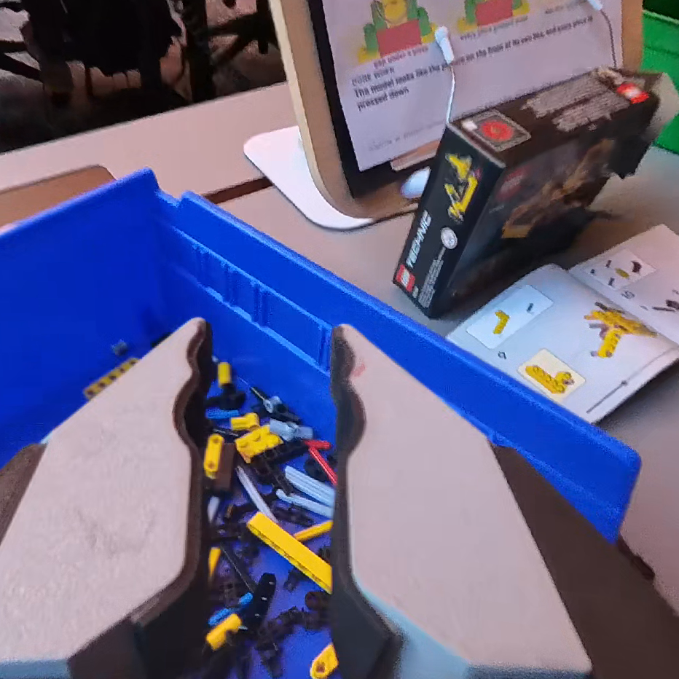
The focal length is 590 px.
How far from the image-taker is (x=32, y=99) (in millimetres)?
2136

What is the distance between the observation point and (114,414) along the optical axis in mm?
95

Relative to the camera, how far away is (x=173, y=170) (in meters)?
0.53

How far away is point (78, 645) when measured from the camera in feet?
0.20

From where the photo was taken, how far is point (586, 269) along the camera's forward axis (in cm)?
45.4

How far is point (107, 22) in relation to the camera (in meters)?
1.96

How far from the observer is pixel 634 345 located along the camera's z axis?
14.64 inches

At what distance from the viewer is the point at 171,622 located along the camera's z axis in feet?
0.21

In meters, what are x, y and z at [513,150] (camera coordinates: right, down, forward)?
(0.086, -0.096, 0.329)

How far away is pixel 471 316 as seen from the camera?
400 millimetres
